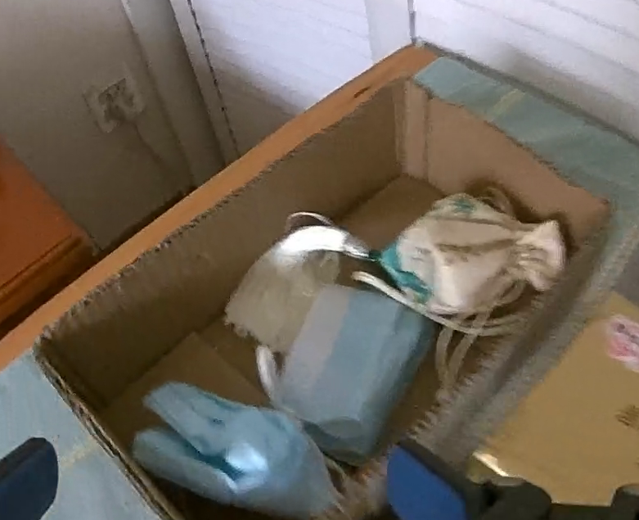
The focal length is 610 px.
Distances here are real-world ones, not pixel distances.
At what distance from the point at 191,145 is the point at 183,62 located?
16.0cm

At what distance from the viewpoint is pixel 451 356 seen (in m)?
0.275

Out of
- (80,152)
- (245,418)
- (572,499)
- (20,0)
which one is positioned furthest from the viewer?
(80,152)

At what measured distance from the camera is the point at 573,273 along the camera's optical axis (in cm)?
23.9

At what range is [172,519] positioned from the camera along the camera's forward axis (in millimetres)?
187

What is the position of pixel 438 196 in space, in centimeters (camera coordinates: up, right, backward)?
(3.6, 6.9, -34.8)

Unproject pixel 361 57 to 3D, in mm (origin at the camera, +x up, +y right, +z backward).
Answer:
(211, 48, -618)

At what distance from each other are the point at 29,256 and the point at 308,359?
31.0 centimetres

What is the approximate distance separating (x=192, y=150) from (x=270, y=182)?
0.790 metres

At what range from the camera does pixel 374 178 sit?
34.3cm

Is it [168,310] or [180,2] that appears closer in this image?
[168,310]

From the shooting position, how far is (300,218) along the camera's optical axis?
12.34 inches

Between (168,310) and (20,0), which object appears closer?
(168,310)

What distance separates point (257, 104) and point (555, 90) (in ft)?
1.736

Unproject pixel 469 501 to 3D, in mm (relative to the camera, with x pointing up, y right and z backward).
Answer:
(-44, 29, -105)

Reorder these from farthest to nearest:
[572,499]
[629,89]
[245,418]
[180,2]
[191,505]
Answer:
[180,2] > [629,89] > [191,505] > [245,418] > [572,499]

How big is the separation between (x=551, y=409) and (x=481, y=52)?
328mm

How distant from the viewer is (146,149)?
99.6cm

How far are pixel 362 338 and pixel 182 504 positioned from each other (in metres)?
0.107

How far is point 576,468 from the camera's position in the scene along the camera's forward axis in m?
0.191

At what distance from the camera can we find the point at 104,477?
0.271m

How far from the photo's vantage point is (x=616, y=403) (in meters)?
0.202

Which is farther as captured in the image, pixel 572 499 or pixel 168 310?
pixel 168 310
